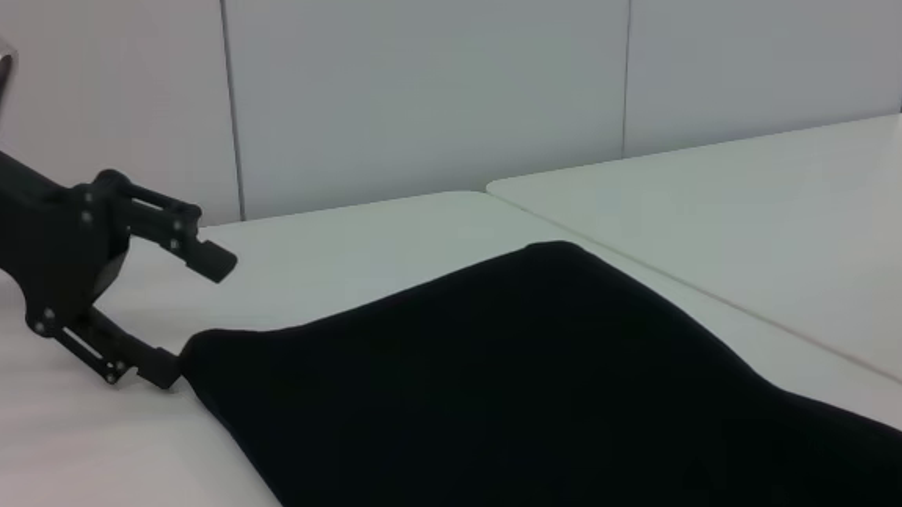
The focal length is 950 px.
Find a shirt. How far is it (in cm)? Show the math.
Pixel: (596, 419)
Edges: (214, 415), (857, 415)
Size in pixels = 857 - 214 = 643 px
Physical size: about 30.4 cm
Depth = focal length * physical size / size in pixels = 950 * 30.4 / 643 = 44.9 cm
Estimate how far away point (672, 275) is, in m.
0.642
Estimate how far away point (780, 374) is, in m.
0.500
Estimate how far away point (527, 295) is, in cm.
59.2
